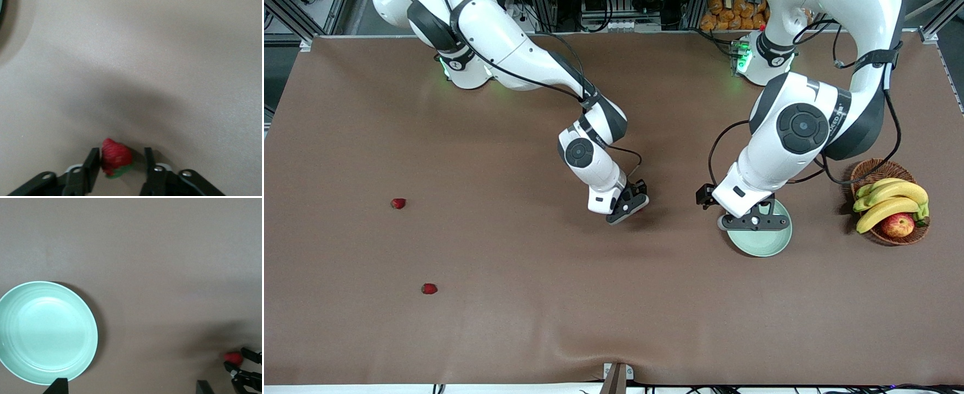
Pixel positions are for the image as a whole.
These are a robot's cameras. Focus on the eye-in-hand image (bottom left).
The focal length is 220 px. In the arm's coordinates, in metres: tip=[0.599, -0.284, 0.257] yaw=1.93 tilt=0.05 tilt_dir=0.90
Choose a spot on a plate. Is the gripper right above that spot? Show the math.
Plate: pixel (4, 341)
Going straight down, the gripper lands at: (137, 324)
Offset right in the picture ~ -0.255 m
Offset up in the picture ~ -0.027 m
Picture right, in the arm's axes = (cos(yaw), sin(yaw)) = (cos(1.93), sin(1.93)) = (-0.352, 0.936)
Picture up, in the arm's axes = (-sin(yaw), cos(yaw)) = (-0.936, -0.352)
Move = offset right * picture right + offset up * picture up = -0.255 * (-0.352, 0.936) + (-0.027) * (-0.936, -0.352) = (0.115, -0.229) m
Goal = tip + move = (0.599, -0.284) + (0.115, -0.229) = (0.714, -0.513) m
Distance to move = sqrt(0.115**2 + (-0.229)**2) = 0.256 m
Lined up (within 0.02 m)? 0.256 >= 0.02, so no
